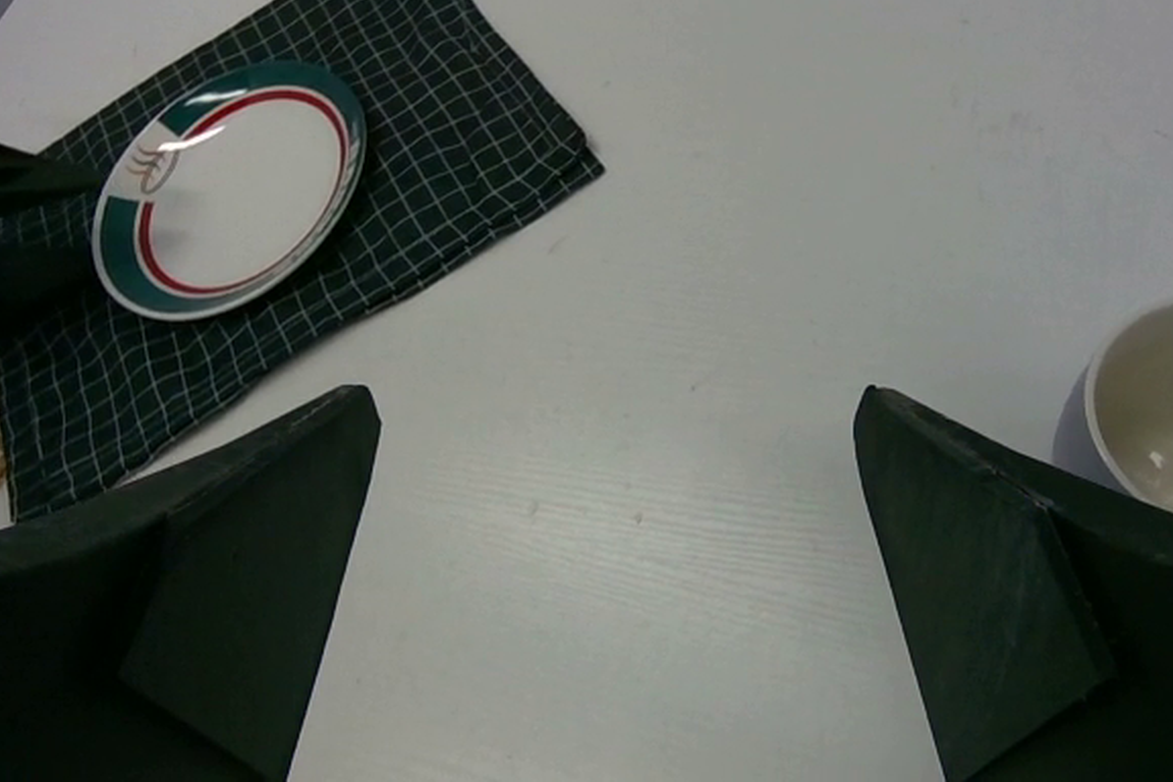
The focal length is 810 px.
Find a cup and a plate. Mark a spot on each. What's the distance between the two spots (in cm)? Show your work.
Cup: pixel (1167, 414), depth: about 30.5 cm
Plate: pixel (235, 182), depth: about 53.7 cm
Offset in the image plane: about 48.2 cm
Depth offset = 53.7 - 30.5 = 23.2 cm
Distance = sqrt(offset in the image plane^2 + depth offset^2) = sqrt(48.2^2 + 23.2^2) = 53.5 cm
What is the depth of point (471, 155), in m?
0.498
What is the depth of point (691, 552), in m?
0.360
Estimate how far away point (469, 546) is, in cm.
38.7
